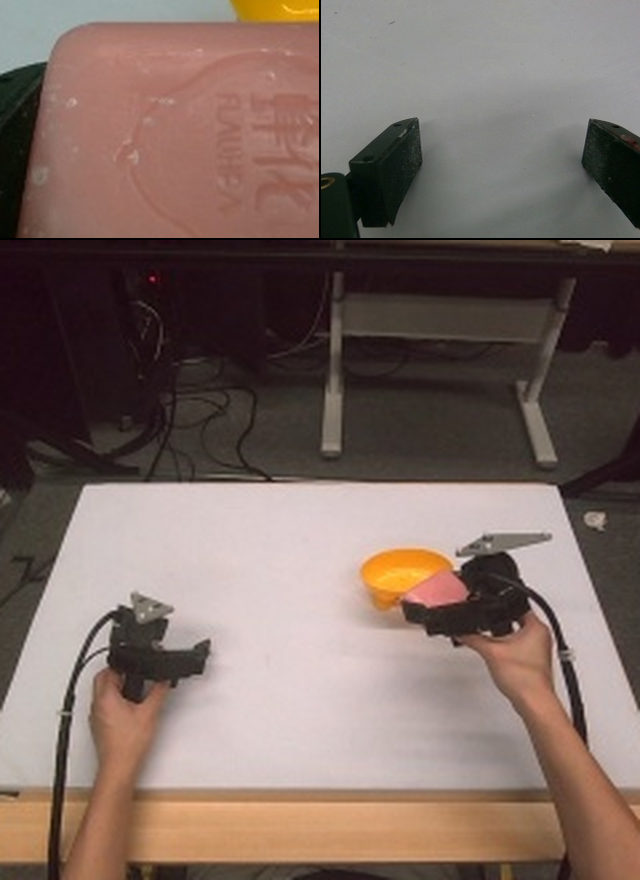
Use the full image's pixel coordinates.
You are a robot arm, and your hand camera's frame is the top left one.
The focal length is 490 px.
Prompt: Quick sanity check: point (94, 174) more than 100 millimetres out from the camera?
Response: nope

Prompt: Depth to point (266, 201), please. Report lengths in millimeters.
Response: 68 millimetres

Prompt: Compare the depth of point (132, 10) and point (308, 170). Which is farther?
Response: point (132, 10)

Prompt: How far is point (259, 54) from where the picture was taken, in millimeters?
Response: 77 millimetres

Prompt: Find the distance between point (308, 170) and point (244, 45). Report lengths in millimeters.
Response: 23 millimetres

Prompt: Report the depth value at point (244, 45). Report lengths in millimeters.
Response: 79 millimetres

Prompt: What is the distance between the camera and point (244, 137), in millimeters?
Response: 72 millimetres

